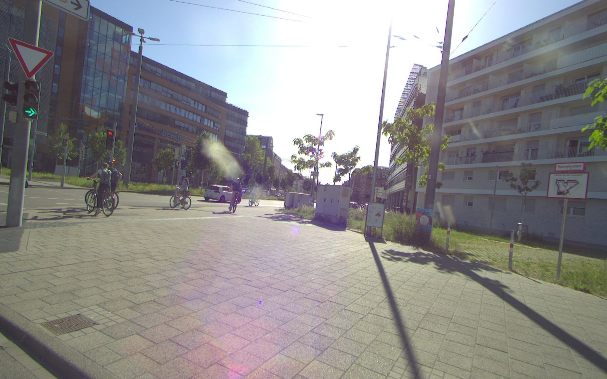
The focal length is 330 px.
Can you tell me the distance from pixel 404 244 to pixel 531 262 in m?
3.75

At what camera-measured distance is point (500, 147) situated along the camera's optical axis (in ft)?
127

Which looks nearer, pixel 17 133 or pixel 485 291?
pixel 485 291

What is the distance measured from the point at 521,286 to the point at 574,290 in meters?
1.32

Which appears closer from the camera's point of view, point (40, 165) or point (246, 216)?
point (246, 216)

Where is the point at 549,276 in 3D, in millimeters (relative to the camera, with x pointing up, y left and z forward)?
(-2008, -5889, 8055)

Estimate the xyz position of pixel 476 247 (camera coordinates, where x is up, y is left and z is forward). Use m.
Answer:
(-2.21, -6.85, 13.34)

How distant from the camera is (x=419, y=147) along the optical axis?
15.8 metres

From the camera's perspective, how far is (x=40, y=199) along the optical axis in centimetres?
1419

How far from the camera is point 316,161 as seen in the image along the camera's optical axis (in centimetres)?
2496

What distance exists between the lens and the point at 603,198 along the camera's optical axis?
2836cm

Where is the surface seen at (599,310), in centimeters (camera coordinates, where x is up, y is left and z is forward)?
(-190, -483, 551)

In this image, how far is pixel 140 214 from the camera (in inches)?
504

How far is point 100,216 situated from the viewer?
10.8 metres

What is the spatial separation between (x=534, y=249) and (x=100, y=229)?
1754 centimetres

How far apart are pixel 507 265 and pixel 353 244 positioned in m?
4.10

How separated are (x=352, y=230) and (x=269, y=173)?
45.1 meters

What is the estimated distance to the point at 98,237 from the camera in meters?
7.22

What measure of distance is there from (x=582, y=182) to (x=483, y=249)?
568 cm

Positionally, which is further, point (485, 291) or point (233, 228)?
point (233, 228)

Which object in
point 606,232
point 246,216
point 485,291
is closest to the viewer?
point 485,291

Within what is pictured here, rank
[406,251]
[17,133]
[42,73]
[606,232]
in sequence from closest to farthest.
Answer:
[42,73]
[406,251]
[606,232]
[17,133]

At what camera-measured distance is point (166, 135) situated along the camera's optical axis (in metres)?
78.5
